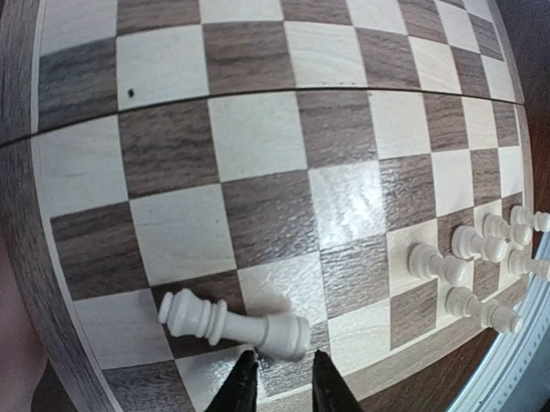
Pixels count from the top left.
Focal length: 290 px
Which sits closer to the camera, the point at <362, 375> or the point at <204, 206>, in this frame?
Closer: the point at <204, 206>

what is distance of the point at <304, 33> to the camera
It's 9.6 cm away.

dist the point at <101, 208> to the point at <304, 33>?
Looks like 9.5 cm.

How far from the camera would you say the point at <232, 215> is?
About 9.4 cm.

Does the point at <103, 190> lie beyond 20 cm of the camera? Return a boolean.
False

